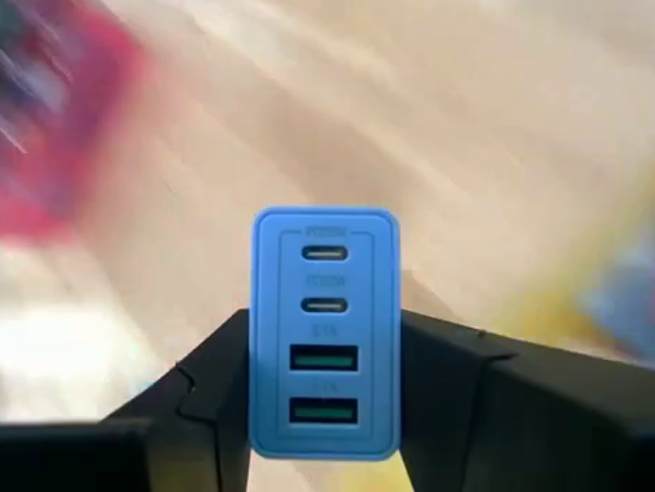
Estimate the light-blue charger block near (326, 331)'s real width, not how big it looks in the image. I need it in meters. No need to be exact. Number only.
0.03
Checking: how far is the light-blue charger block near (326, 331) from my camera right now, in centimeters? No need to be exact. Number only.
8
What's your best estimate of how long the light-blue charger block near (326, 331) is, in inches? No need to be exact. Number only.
2
